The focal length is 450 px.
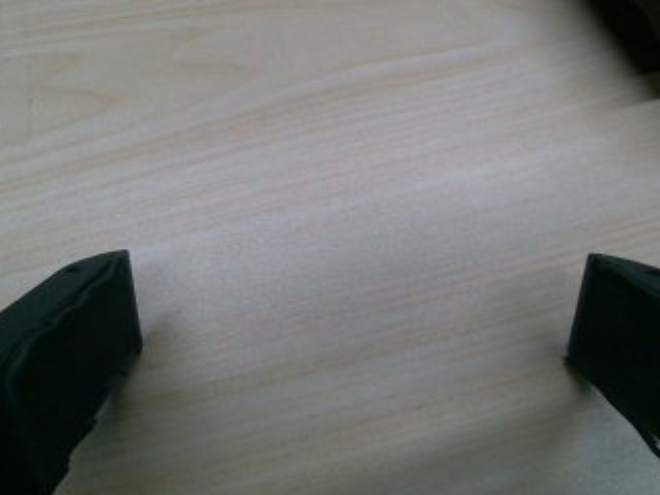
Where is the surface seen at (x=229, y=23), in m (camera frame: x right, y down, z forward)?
(-0.037, -0.083, 0.164)

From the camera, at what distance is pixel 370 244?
12.5 centimetres

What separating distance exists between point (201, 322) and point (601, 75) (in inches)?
6.22

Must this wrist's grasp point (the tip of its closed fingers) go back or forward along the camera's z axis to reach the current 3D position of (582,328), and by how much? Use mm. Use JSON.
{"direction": "back", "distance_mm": 24}

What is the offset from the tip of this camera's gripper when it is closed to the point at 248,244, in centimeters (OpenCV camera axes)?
(-2.8, -0.8, 1.0)

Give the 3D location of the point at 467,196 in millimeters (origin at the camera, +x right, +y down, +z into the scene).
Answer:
(40, -15, 132)

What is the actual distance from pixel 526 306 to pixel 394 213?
0.141 feet

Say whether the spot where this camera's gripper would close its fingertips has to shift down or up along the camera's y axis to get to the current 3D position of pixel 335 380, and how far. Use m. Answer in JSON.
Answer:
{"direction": "down", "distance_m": 0.025}

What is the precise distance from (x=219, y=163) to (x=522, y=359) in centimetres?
10.1

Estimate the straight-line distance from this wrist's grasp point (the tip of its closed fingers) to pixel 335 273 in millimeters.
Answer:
8

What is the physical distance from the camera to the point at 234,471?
10.0 centimetres

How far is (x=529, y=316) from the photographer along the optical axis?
0.119m

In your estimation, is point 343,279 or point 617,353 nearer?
point 617,353

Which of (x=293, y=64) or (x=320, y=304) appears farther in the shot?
(x=293, y=64)

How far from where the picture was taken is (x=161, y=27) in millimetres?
160

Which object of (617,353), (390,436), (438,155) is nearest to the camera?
(617,353)

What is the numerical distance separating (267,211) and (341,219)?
22 mm

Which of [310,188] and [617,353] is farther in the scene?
[310,188]

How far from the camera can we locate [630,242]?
13.0cm

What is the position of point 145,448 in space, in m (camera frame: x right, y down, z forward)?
(-0.043, 0.046, 0.101)

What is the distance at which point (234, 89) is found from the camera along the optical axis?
15.2cm

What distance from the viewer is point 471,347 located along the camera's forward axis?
11.3cm

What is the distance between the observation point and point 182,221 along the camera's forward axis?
12.8 centimetres

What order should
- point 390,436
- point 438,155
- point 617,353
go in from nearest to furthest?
1. point 617,353
2. point 390,436
3. point 438,155

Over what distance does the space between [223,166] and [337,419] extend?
8.1 cm

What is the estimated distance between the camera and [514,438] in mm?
105

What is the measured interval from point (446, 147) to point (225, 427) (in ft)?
0.334
